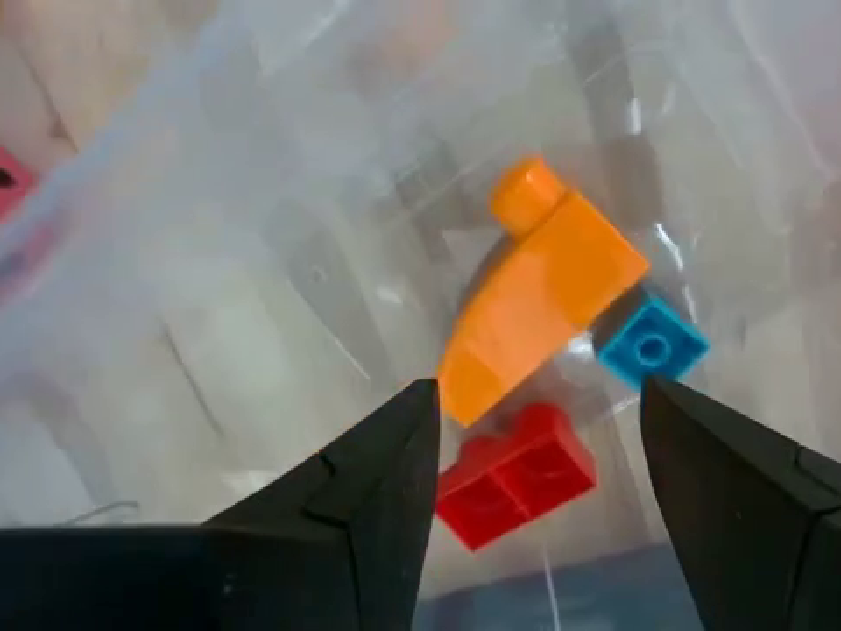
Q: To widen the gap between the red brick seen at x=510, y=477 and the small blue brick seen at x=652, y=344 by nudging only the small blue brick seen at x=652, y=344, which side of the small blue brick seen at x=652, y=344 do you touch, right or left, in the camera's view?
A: left
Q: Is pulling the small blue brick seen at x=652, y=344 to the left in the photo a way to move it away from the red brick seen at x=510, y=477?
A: no
